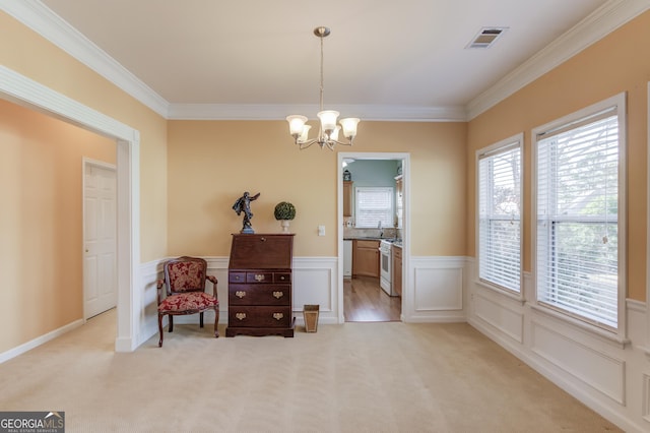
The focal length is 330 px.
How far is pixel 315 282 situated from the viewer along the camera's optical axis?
4234 millimetres

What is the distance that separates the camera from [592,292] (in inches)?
93.4

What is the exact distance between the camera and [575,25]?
7.84 feet

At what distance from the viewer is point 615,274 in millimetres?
2180

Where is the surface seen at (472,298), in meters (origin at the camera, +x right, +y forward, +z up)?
(1.83, 4.12, -1.01)

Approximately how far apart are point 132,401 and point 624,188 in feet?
11.9

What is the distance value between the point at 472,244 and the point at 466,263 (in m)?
0.29

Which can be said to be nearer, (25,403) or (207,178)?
(25,403)

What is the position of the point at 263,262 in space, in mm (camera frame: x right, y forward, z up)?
(-699, 3785, -526)

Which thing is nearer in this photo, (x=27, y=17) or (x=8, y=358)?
(x=27, y=17)

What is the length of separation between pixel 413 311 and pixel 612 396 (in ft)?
7.24

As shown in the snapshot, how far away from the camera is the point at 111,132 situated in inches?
119

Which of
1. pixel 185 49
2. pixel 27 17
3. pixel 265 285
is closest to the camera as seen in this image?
pixel 27 17

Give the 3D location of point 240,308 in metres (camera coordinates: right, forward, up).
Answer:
(-0.95, 3.72, -1.03)

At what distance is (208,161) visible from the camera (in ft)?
13.7

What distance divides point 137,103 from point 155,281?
1.95 meters

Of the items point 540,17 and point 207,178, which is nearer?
point 540,17

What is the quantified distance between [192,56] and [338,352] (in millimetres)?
3042

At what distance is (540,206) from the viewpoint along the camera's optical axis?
113 inches

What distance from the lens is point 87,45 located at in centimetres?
265

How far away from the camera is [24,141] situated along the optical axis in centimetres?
333

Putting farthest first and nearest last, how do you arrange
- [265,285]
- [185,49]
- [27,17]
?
[265,285]
[185,49]
[27,17]

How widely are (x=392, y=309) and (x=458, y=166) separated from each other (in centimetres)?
219
